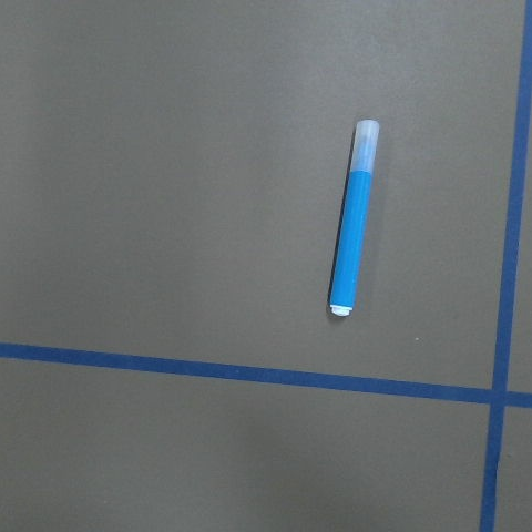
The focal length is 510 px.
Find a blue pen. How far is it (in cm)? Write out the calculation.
Position in the image: (343, 294)
Opposite edges: (340, 315), (368, 120)
Size in pixels = √((368 - 340)² + (315 - 120)²) = 197 px
Real size ≈ 13.4 cm
Depth = focal length × real size / size in pixels = 510 × 13.4 / 197 = 34.7 cm
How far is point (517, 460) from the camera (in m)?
0.348
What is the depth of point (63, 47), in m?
0.366
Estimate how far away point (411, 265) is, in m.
0.355
